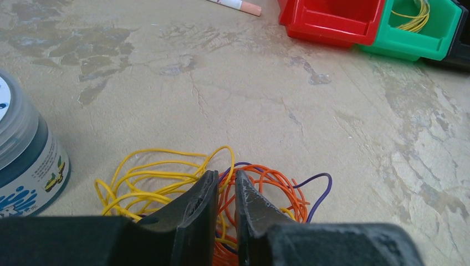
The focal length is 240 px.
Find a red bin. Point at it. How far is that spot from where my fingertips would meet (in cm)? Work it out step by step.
Where the fingertips would meet: pixel (226, 175), depth ≈ 14.8 cm
Red bin: pixel (333, 22), depth ≈ 30.5 cm
Ahead = object depth − fingertip depth = 30.5 − 14.8 = 15.7 cm
Right of the fingertips ≈ 13.1 cm
Down from the fingertips ≈ -17.0 cm
Straight-line distance = √(ahead² + right² + down²) = √(15.7² + 13.1² + (-17.0)²) = 26.6 cm
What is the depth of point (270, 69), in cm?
28.2
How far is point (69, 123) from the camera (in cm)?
18.4
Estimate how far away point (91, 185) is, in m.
0.16
